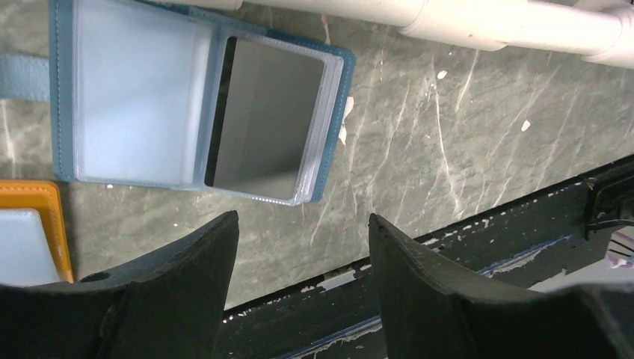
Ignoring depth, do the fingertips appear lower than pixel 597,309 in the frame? No.
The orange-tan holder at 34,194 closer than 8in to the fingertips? yes
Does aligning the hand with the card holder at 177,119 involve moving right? no
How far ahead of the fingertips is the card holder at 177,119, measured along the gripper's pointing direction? The forward distance from the fingertips along the gripper's pointing direction to the card holder at 177,119 is 5.7cm.
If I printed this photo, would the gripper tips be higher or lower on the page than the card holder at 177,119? In the photo, the gripper tips appear lower than the card holder at 177,119.
